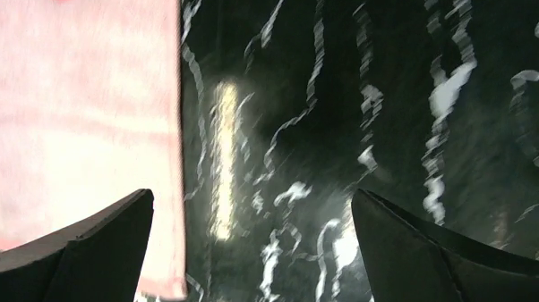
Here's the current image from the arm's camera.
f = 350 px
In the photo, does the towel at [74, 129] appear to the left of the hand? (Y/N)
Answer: Y
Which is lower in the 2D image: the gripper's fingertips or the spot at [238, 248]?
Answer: the spot at [238, 248]
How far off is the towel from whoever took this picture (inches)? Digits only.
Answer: 9.8
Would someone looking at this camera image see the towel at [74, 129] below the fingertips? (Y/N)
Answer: N
